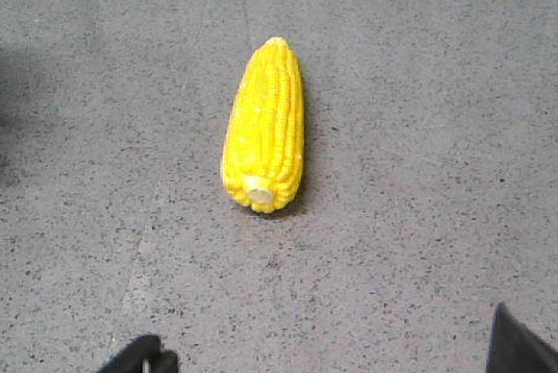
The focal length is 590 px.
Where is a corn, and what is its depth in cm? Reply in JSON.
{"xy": [261, 169], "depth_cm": 35.6}
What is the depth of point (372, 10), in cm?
56.7
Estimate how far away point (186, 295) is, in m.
0.343
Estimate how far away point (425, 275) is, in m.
0.352
